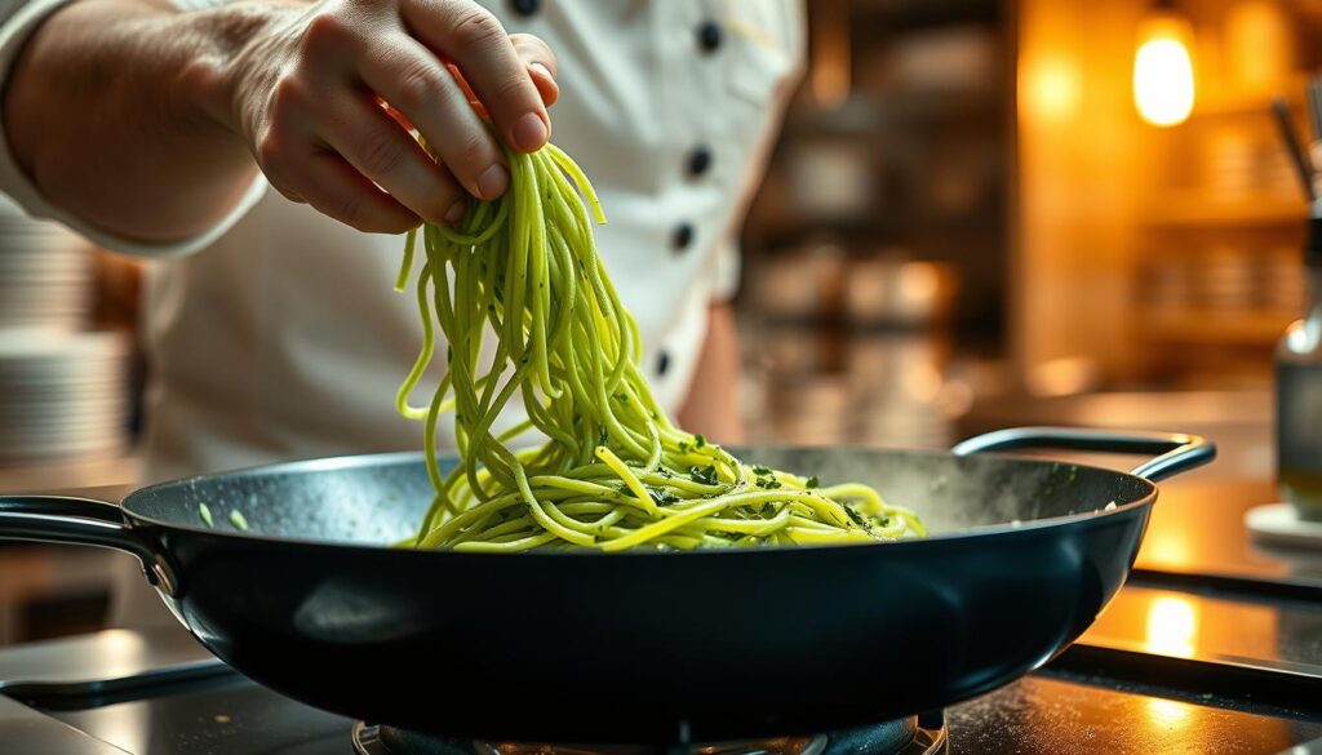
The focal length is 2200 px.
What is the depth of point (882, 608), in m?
0.552
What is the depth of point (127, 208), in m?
0.835
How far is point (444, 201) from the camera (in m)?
0.642
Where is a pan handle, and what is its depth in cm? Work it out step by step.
Pixel: (1103, 440)
Endpoints: (952, 448), (1214, 453)
Span in pixels = √((1214 − 952)² + (453 − 448)²) = 262 px
Physical span ≈ 9.0 cm
Depth = focal length × physical span ÷ span in pixels = 2200 × 9.0 ÷ 262 = 75.6 cm
